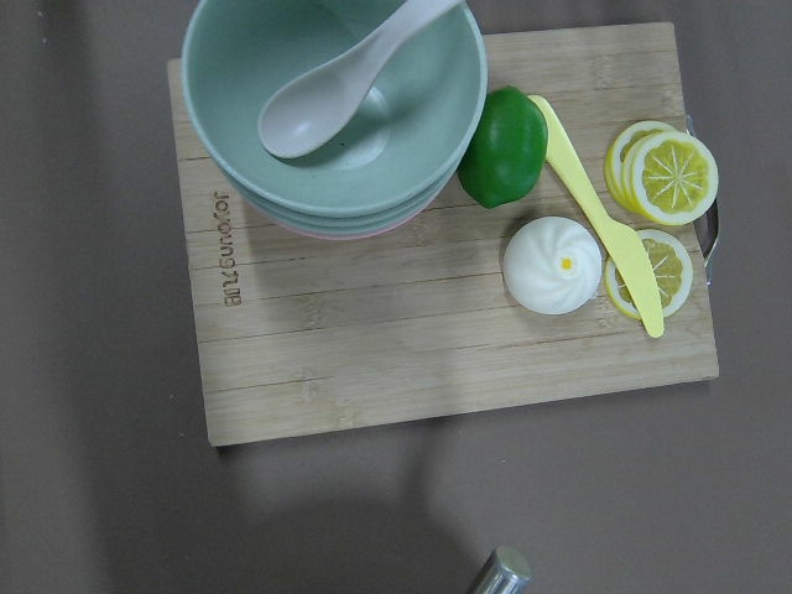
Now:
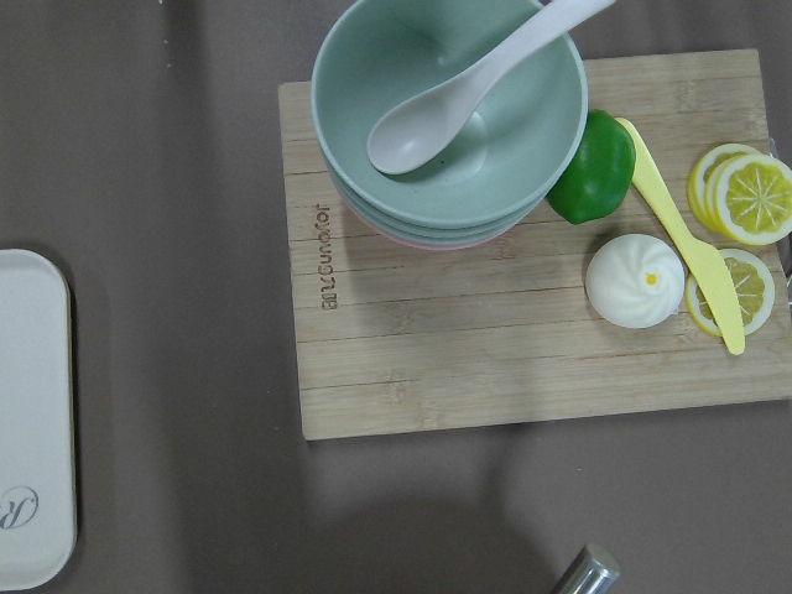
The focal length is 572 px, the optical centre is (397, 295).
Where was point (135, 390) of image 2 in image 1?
[21, 401]
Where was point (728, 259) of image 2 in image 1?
[646, 240]
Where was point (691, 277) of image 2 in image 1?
[609, 260]
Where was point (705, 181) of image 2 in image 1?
[622, 160]
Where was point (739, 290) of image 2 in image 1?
[657, 271]
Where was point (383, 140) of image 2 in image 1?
[275, 121]
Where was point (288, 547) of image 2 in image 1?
[200, 560]
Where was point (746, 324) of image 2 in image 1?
[665, 306]
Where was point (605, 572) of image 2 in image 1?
[514, 577]
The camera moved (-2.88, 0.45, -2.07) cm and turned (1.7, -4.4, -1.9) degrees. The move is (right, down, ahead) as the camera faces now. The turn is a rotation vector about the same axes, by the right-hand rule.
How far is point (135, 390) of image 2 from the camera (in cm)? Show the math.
Same point in image 1: (21, 401)
Lens distortion: small
With the camera's turn undone = (21, 401) rotated by (-1.7, 4.4, 1.9) degrees = (76, 402)
Disparity in x = 76 - 135 = -59 px
Pixels from centre = 76 - 397 = -321 px
Depth = (focal length * move right - pixels from centre * move ahead) / disparity = (572 * (-2.88) - (-321) * (-2.07)) / (-59) = (-1647.36 - 664.47) / (-59) = -2311.83 / (-59) = 39.2 cm
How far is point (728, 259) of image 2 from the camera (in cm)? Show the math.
Same point in image 1: (646, 240)
Lens distortion: small
With the camera's turn undone = (646, 240) rotated by (-1.7, 4.4, 1.9) degrees = (701, 265)
Disparity in x = 701 - 728 = -27 px
Pixels from centre = 701 - 397 = 304 px
Depth = (focal length * move right - pixels from centre * move ahead) / disparity = (572 * (-2.88) - 304 * (-2.07)) / (-27) = (-1647.36 - (-629.28)) / (-27) = -1018.08 / (-27) = 37.7 cm
